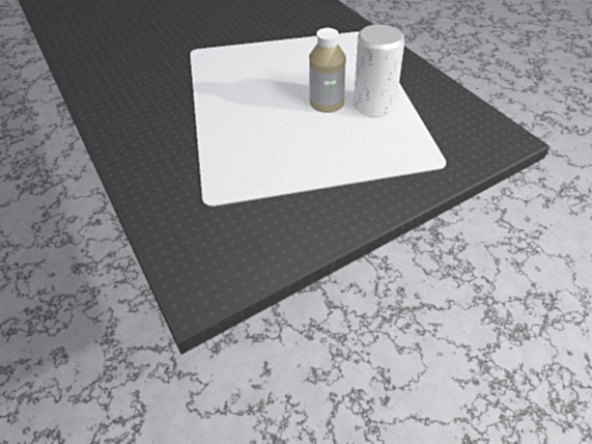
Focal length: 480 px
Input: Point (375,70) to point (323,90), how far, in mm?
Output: 87
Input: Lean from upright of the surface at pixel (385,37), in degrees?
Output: 90
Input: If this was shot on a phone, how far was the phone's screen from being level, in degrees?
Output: 40
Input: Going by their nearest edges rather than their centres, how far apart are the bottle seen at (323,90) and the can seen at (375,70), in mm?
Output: 15
